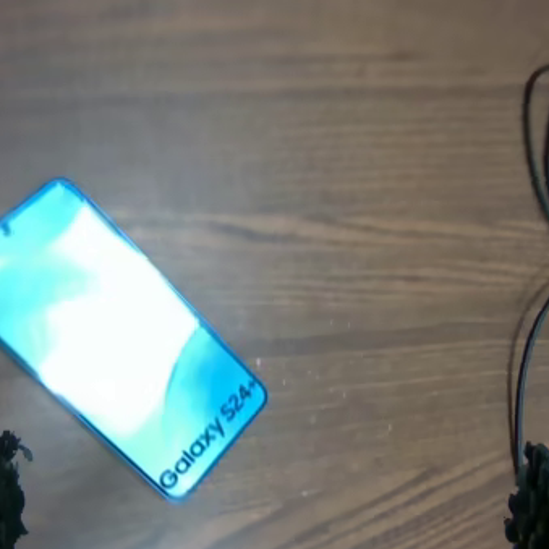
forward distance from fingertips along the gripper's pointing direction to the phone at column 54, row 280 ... 0.15 metres
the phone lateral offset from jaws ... 0.10 metres left
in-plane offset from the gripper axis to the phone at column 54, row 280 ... 0.10 metres left, then 0.03 metres down
